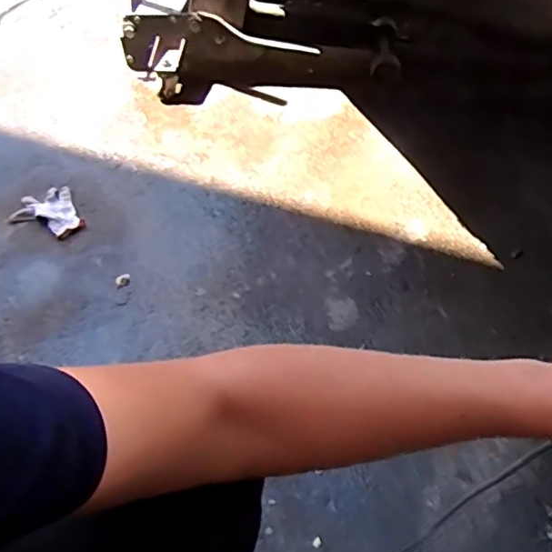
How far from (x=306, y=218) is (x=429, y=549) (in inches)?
26.59

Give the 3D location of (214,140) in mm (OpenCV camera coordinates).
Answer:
(-152, -333, 1406)

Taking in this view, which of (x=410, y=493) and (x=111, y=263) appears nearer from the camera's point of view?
(x=410, y=493)

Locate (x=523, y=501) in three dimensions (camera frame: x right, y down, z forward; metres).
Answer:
(0.356, 0.325, 0.822)

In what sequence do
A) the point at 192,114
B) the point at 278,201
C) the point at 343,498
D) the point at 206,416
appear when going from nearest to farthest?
the point at 206,416
the point at 343,498
the point at 278,201
the point at 192,114

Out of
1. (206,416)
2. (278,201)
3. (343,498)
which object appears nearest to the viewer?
(206,416)

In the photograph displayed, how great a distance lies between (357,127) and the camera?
1392 millimetres

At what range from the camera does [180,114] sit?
1.475m

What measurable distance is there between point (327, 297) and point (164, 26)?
890 mm

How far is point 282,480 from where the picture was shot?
858 mm

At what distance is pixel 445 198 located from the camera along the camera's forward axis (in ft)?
4.116

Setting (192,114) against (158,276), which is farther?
(192,114)

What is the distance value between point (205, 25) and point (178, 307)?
0.803 meters

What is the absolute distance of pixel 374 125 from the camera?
1390mm

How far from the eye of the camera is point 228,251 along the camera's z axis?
3.817 ft

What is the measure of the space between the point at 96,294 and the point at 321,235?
45.9 centimetres

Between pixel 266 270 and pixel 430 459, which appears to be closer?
pixel 430 459

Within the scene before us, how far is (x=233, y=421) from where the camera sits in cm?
37.0

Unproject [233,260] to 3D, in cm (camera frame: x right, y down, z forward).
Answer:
(-8.5, -3.1, 114.2)

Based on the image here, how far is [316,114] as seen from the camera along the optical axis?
1.446m

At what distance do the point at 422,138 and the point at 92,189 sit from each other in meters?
0.781

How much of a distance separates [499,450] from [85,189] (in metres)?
1.009

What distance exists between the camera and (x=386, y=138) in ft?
4.411
